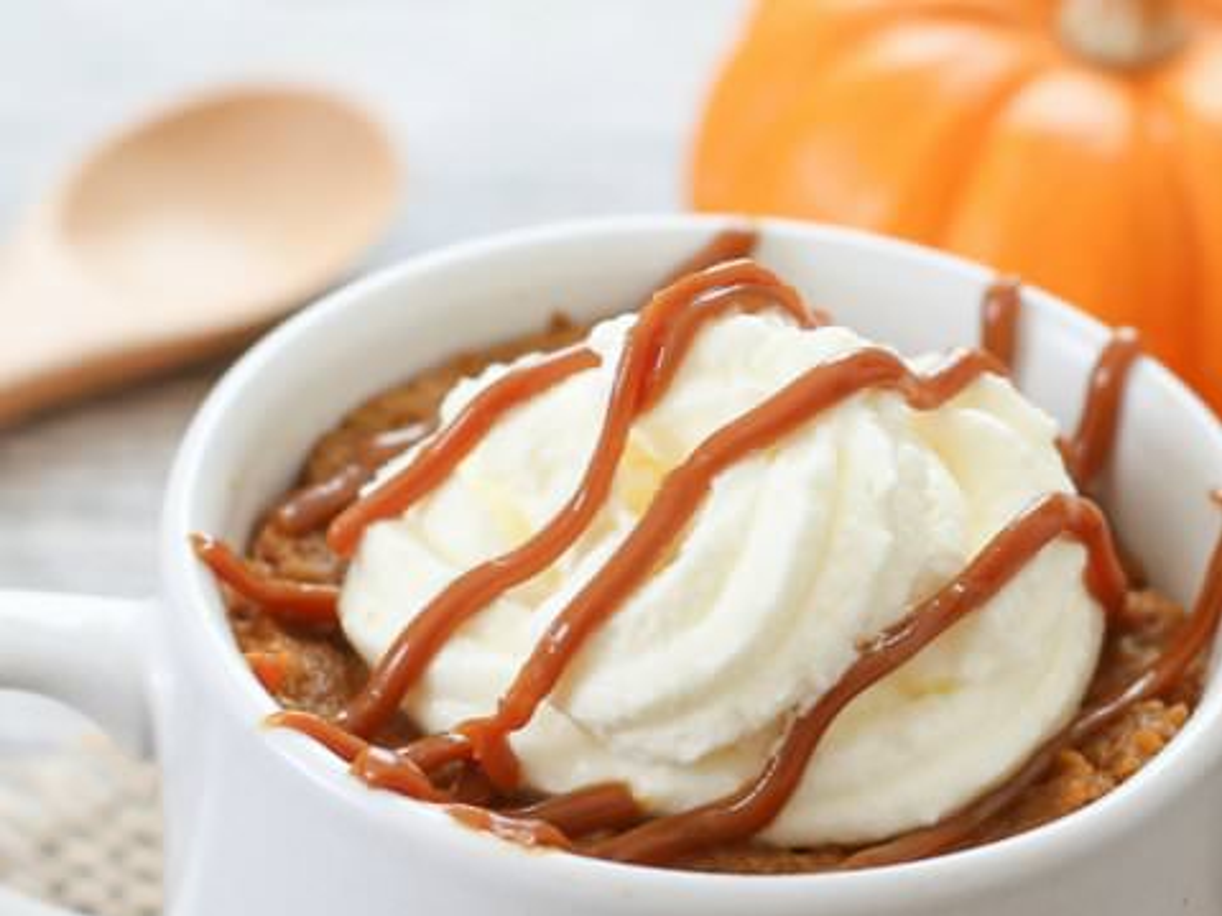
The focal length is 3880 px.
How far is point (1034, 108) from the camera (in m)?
0.411
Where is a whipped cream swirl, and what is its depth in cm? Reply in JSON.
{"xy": [753, 588], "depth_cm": 28.8}
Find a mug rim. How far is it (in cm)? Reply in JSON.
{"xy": [667, 881], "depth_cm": 27.2}
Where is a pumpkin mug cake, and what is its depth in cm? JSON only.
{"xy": [723, 590], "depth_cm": 29.1}
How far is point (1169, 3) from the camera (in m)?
0.416
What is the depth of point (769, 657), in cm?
28.8
